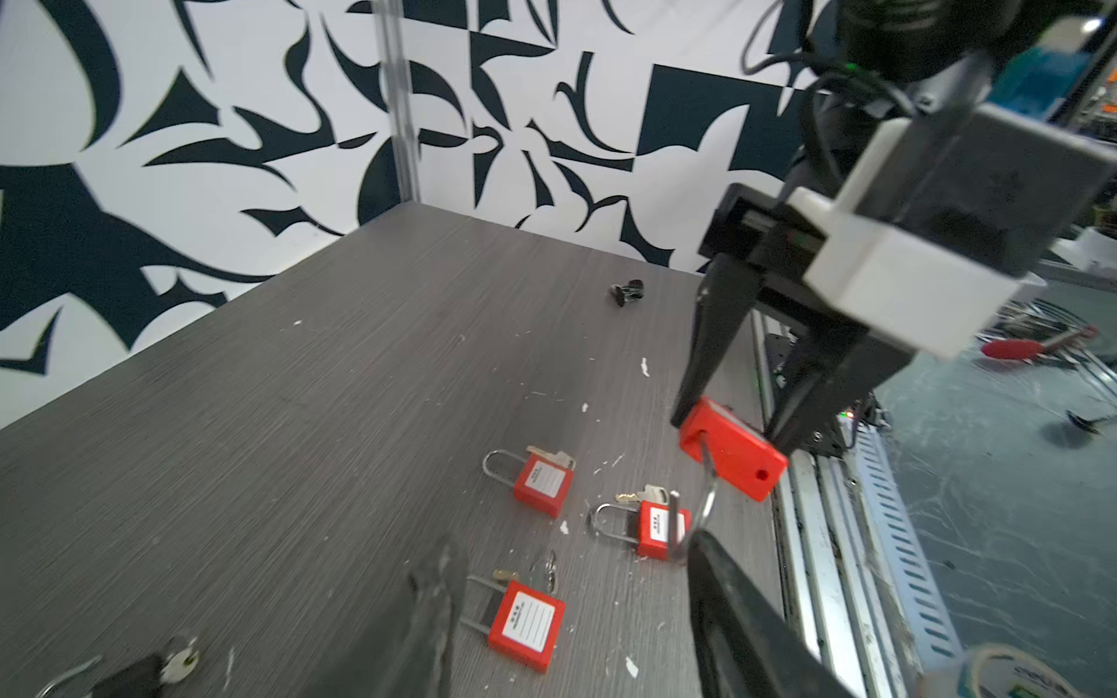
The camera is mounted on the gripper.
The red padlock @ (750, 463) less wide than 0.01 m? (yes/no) no
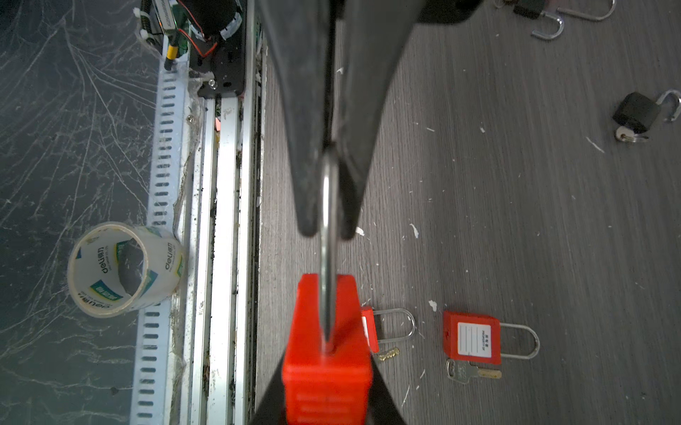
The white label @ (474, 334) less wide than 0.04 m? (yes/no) yes
